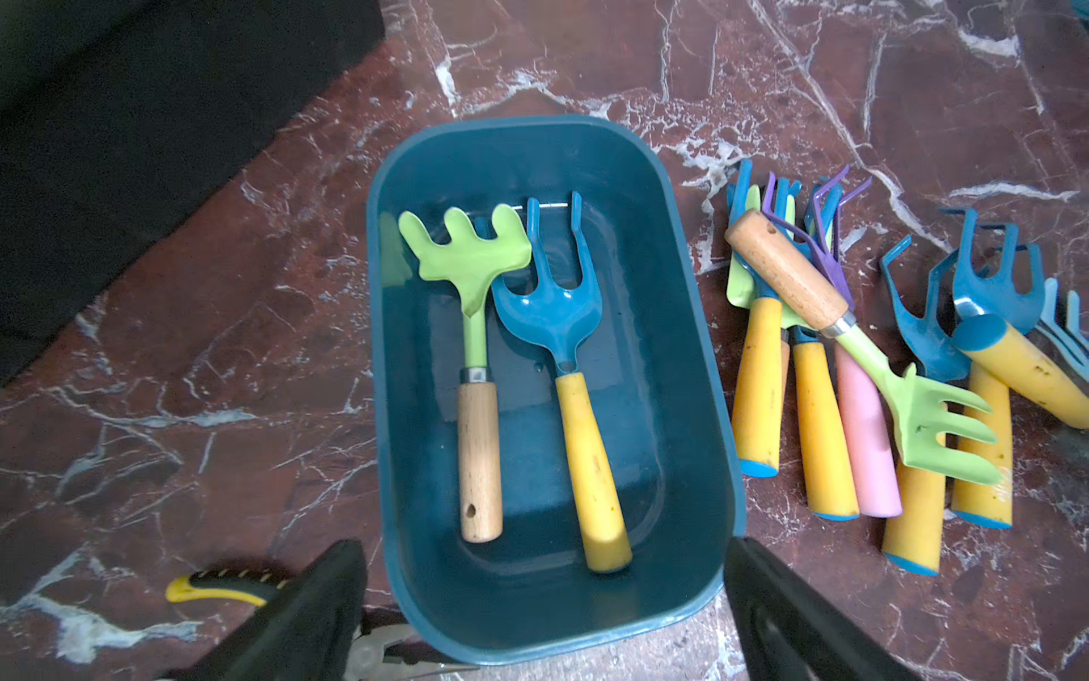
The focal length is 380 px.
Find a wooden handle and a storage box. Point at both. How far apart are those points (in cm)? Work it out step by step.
Wooden handle: at (479, 460), depth ≈ 20.8 cm
Storage box: at (666, 294), depth ≈ 22.1 cm
Gap in the image plane ≈ 13.7 cm
Depth gap = 22.1 - 20.8 = 1.3 cm
Total distance = √(gap in the image plane² + depth gap²) = √(13.7² + 1.3²) = 13.8 cm
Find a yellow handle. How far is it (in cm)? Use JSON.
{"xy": [592, 471], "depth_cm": 20.9}
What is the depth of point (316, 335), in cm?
24.2
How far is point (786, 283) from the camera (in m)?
0.229
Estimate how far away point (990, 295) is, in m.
0.268
